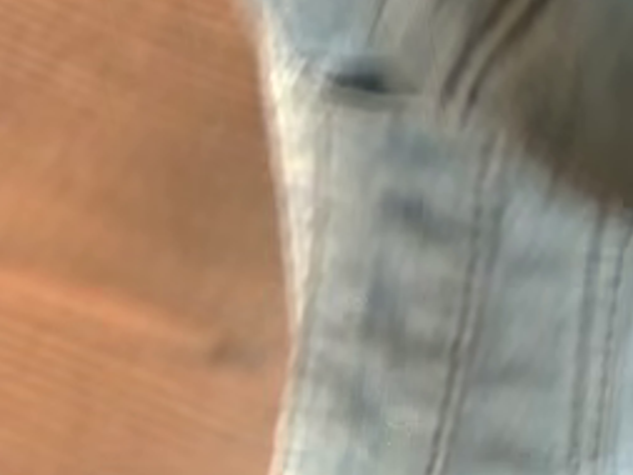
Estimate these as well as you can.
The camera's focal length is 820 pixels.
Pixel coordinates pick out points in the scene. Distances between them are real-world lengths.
Operator: Next, the distance between the point at <446, 241> and the point at <511, 76>. Reply in plain English.
Robot: The real-world distance between the point at <446, 241> and the point at <511, 76> is approximately 4.7cm.
Operator: Find the depth of the point at <449, 226>. Reply in plain English.
Robot: The point at <449, 226> appears at a camera distance of 21.0cm.
Operator: From where this photo was taken, how far away is the point at <511, 76>? Reply in plain English.
Robot: From the lens, the point at <511, 76> is about 19.0cm away.
Operator: If I'm looking through this camera, how far away is the point at <611, 98>? Reply in plain English.
Robot: The estimated depth of the point at <611, 98> from the camera is 18.3cm.
Operator: How much is the distance from the point at <611, 98> to the point at <544, 431>? Reply in plain English.
Robot: The distance separating the point at <611, 98> and the point at <544, 431> is roughly 9.4cm.
Operator: need distance the point at <601, 271> to the point at <261, 116>
Reply in plain English.
Robot: The estimated distance from the point at <261, 116> to the point at <601, 271> is 10.0cm.
Operator: Need the closer of the point at <261, 116> and the point at <601, 271> to the camera. Reply in plain English.
Robot: Between the point at <261, 116> and the point at <601, 271>, the one closer to the camera is the point at <601, 271>.
Operator: Distance of the point at <446, 241> from the lens? Reply in plain English.
Robot: The point at <446, 241> has a depth from the camera of 21.2cm.
